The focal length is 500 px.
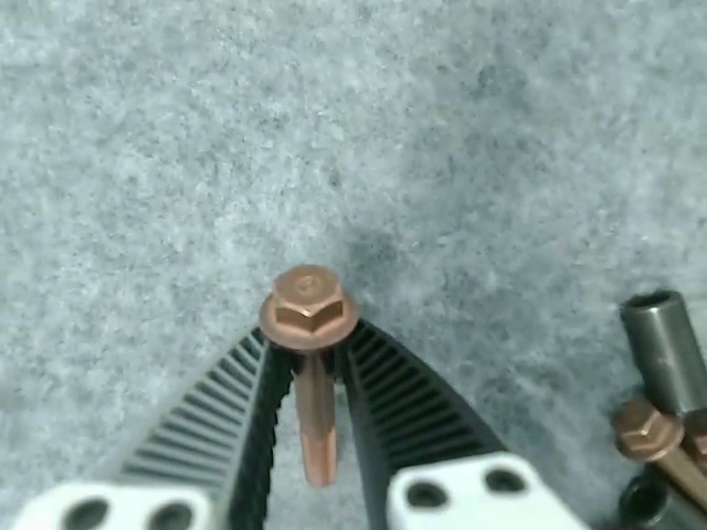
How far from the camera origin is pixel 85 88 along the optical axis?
14.8 centimetres

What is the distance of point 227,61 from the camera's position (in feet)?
0.492

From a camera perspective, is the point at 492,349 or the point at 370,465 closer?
the point at 370,465

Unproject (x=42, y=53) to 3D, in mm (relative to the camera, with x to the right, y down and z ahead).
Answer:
(-89, -61, 147)

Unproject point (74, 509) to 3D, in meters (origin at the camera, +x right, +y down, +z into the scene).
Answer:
(-0.038, 0.035, 0.071)

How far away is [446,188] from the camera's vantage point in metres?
0.158

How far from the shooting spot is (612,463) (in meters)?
0.167

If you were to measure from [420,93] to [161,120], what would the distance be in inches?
3.11

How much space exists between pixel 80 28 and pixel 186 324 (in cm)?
9.2

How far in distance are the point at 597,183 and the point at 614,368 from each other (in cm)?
6.1

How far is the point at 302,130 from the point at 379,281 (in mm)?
52

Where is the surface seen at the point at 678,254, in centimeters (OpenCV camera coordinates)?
(11.0, -0.3, 16.6)

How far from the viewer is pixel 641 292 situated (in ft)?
0.538

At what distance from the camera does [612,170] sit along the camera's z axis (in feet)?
0.536

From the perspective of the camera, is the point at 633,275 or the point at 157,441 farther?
the point at 633,275

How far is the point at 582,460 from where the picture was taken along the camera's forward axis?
0.166m

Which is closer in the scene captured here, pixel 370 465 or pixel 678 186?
pixel 370 465

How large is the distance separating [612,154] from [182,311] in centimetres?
14.5

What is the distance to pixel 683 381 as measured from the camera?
5.81 inches

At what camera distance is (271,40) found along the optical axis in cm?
15.1

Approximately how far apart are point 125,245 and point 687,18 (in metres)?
0.196
